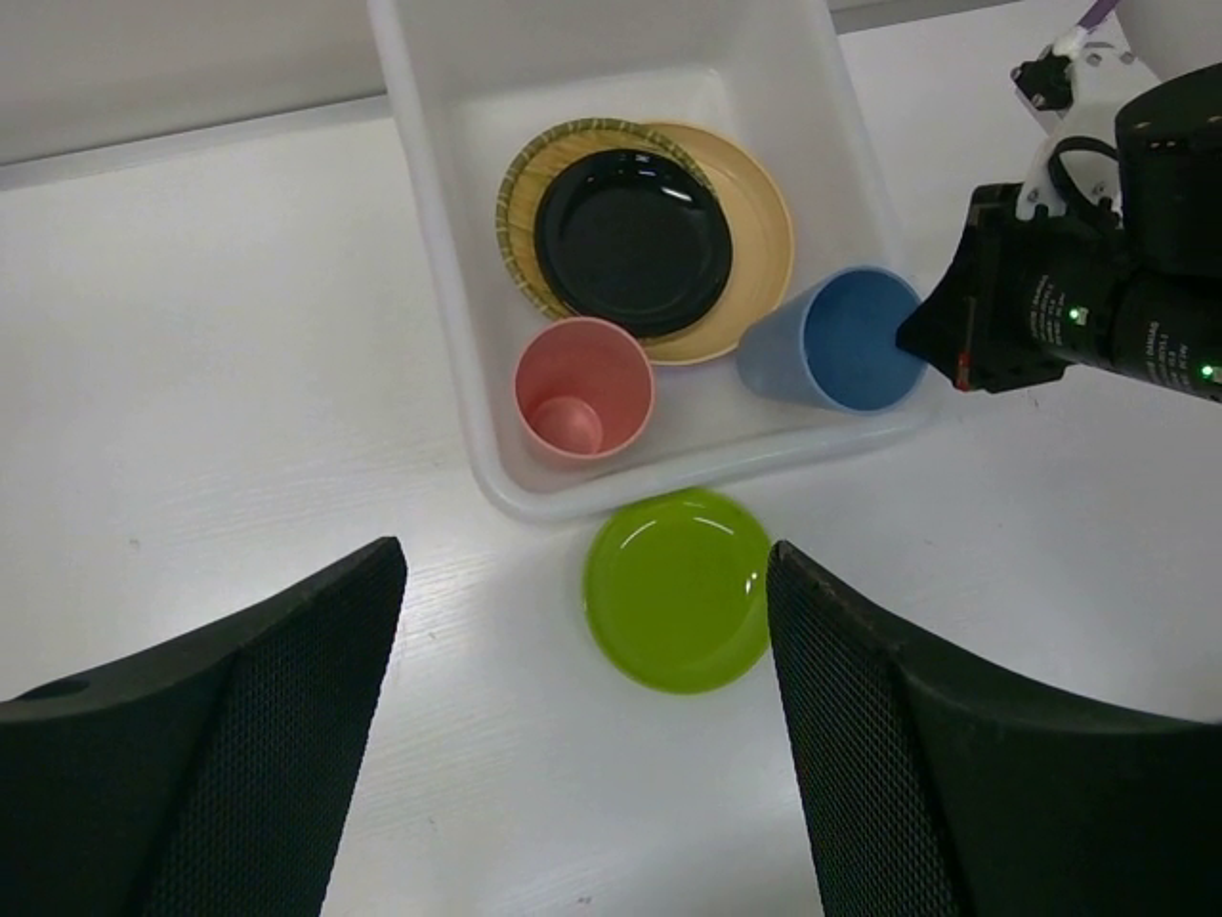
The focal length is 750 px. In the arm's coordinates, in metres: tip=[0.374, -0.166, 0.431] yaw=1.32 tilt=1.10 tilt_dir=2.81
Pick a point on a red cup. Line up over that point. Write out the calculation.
Red cup: pixel (583, 377)
Where the gripper would land: (523, 605)
Gap right in the picture ~ 0.036 m
Gap up in the picture ~ 0.155 m
Picture right, in the arm's axes = (cos(yaw), sin(yaw)) = (cos(1.32), sin(1.32)) = (0.248, 0.969)
Picture up, in the arm's axes = (-sin(yaw), cos(yaw)) = (-0.969, 0.248)
Move = gap right * picture right + gap up * picture up = 0.036 * (0.248, 0.969) + 0.155 * (-0.969, 0.248) = (-0.141, 0.073) m
Target = tip + move = (0.374, -0.166) + (-0.141, 0.073) = (0.233, -0.093) m
Length of the move = sqrt((-0.141)**2 + 0.073**2) = 0.159 m
Lined up already (within 0.02 m)? 0.159 >= 0.02, so no
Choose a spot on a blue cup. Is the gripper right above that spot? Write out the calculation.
Blue cup: pixel (825, 352)
Where the gripper would land: (523, 605)
Gap right in the picture ~ 0.191 m
Gap up in the picture ~ 0.164 m
Picture right, in the arm's axes = (cos(yaw), sin(yaw)) = (cos(1.32), sin(1.32)) = (0.248, 0.969)
Picture up, in the arm's axes = (-sin(yaw), cos(yaw)) = (-0.969, 0.248)
Move = gap right * picture right + gap up * picture up = 0.191 * (0.248, 0.969) + 0.164 * (-0.969, 0.248) = (-0.112, 0.226) m
Target = tip + move = (0.374, -0.166) + (-0.112, 0.226) = (0.262, 0.060) m
Length of the move = sqrt((-0.112)**2 + 0.226**2) = 0.252 m
Lined up (within 0.02 m)? 0.252 >= 0.02, so no
